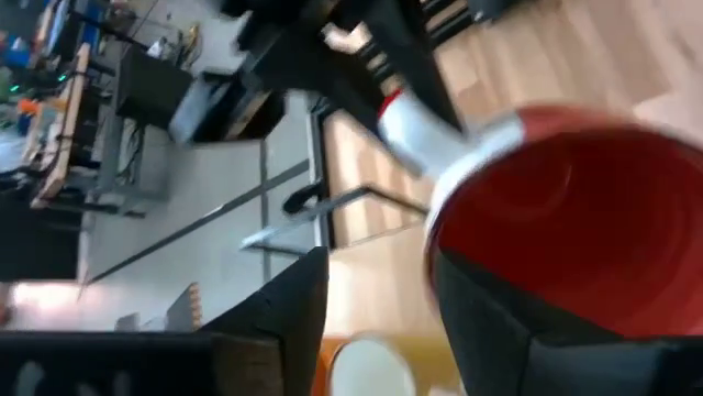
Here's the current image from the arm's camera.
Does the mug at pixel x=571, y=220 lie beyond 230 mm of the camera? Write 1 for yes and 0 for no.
0
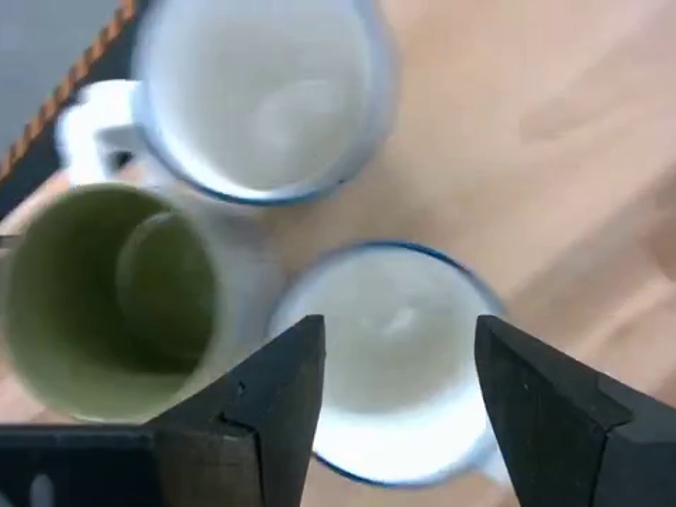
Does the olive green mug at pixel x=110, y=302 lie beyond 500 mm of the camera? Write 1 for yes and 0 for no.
0
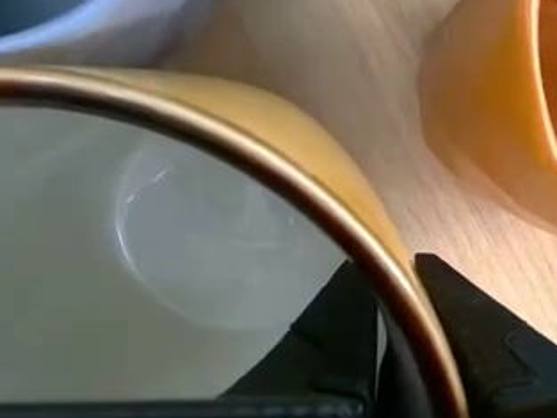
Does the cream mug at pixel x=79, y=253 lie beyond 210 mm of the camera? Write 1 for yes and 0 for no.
0
